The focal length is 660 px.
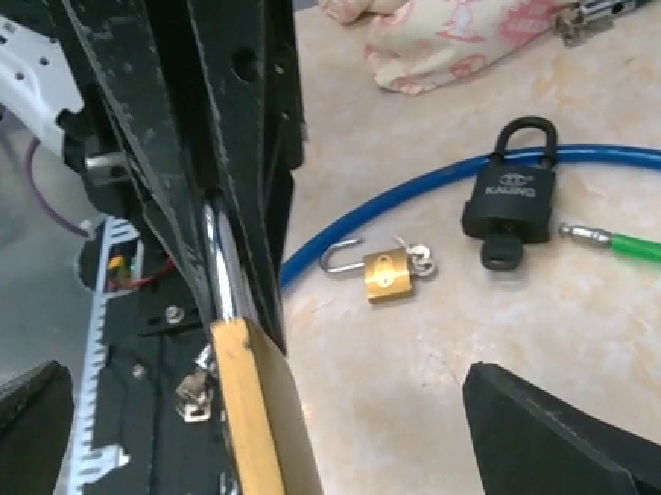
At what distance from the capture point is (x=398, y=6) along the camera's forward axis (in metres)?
0.60

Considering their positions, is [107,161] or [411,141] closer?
[107,161]

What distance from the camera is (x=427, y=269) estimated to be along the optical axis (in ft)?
1.50

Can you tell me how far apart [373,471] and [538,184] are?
215 millimetres

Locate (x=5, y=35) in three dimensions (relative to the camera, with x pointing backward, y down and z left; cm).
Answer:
(-41.4, -13.5, 20.8)

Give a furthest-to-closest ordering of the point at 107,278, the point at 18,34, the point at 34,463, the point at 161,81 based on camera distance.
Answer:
the point at 107,278, the point at 18,34, the point at 161,81, the point at 34,463

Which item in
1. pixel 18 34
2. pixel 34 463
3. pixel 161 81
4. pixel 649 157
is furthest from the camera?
pixel 649 157

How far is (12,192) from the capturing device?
657mm

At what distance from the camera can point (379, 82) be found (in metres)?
0.57

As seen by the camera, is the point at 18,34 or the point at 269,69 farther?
the point at 18,34

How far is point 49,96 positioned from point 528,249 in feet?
1.08

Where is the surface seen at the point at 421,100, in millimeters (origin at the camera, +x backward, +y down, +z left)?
(-562, -122, -75)

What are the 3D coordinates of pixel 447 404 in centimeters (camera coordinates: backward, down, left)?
(-40.1, 9.6, -7.1)

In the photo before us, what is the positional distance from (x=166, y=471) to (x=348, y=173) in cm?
26.7

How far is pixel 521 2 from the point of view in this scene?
0.52m

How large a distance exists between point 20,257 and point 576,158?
1.581 feet

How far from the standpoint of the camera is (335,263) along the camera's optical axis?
0.49m

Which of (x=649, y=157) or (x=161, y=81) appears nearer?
(x=161, y=81)

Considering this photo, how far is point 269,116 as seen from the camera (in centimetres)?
20.1

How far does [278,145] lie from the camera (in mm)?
218

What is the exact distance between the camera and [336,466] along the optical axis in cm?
39.9

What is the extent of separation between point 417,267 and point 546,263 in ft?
0.28

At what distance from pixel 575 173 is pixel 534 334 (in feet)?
0.43
